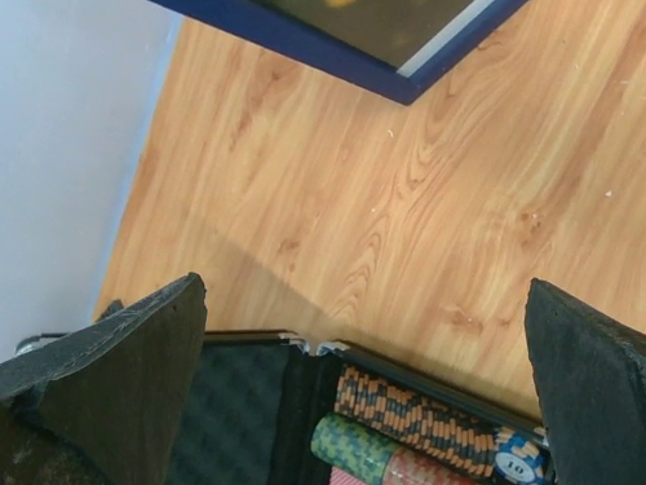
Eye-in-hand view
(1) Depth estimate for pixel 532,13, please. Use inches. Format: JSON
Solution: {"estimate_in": 14.8}
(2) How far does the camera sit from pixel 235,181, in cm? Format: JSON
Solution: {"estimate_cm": 56.2}
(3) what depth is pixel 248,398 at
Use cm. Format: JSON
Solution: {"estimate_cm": 46.5}
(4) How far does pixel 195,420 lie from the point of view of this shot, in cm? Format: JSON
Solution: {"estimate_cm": 44.7}
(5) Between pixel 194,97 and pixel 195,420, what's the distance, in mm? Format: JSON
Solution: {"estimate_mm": 328}
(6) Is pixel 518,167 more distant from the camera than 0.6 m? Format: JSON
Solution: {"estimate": false}
